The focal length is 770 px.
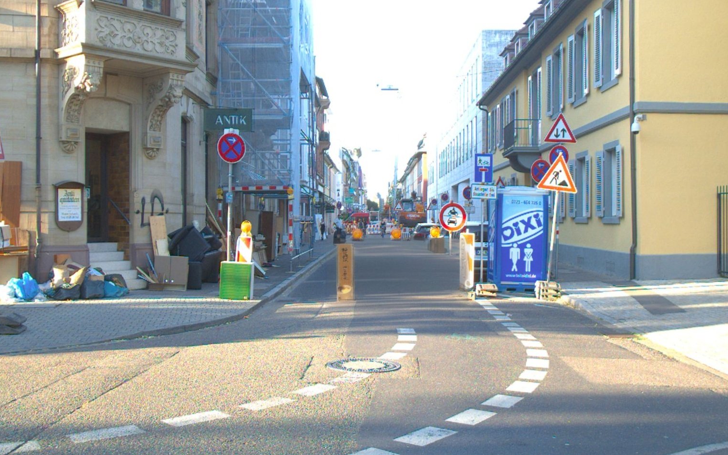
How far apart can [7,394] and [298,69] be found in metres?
18.4

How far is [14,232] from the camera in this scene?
593 inches

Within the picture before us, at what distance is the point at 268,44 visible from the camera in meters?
22.6

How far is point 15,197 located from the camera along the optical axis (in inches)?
595

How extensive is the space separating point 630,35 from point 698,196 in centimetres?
417

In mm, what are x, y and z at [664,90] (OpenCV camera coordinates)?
(7320, -3170, 18869)

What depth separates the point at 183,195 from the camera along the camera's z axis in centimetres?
1879

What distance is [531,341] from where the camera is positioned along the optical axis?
10.2 metres

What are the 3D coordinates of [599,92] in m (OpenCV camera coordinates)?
(6.76, -3.70, 22.27)

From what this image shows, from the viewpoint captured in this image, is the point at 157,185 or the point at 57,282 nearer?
the point at 57,282

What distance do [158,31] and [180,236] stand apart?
4237mm

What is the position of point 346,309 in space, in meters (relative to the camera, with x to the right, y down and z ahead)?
(-0.31, 1.40, 13.84)

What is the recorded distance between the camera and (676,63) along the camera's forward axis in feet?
62.0

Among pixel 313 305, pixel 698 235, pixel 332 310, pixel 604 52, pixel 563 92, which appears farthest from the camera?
pixel 563 92

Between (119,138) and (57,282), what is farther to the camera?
(119,138)

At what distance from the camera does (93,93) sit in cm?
1507

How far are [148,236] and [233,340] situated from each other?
7444 millimetres

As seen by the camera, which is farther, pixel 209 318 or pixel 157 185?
pixel 157 185

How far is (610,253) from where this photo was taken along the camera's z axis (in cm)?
2132

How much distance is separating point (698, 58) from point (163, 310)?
14.1 metres

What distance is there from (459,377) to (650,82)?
1343cm

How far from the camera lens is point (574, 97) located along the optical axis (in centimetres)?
2482

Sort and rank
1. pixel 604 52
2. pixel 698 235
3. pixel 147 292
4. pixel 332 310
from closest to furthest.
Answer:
pixel 332 310 < pixel 147 292 < pixel 698 235 < pixel 604 52
